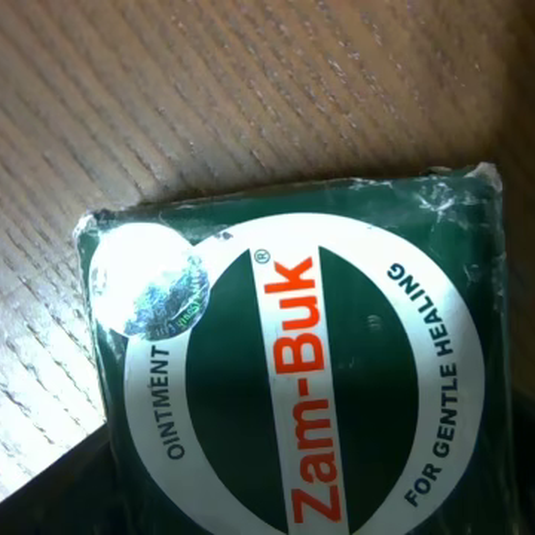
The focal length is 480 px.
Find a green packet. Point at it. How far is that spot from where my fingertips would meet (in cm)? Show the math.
Where the fingertips would meet: at (306, 442), depth ≈ 9.5 cm
Green packet: at (297, 305), depth ≈ 6.8 cm
Ahead = object depth - fingertip depth = 6.8 - 9.5 = -2.7 cm
Right of the fingertips ≈ -0.1 cm
Down from the fingertips ≈ -2.9 cm
Straight-line distance = √(ahead² + right² + down²) = √((-2.7)² + (-0.1)² + (-2.9)²) = 4.0 cm
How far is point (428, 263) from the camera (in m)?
0.067
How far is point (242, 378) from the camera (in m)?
0.070
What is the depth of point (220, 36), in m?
0.087
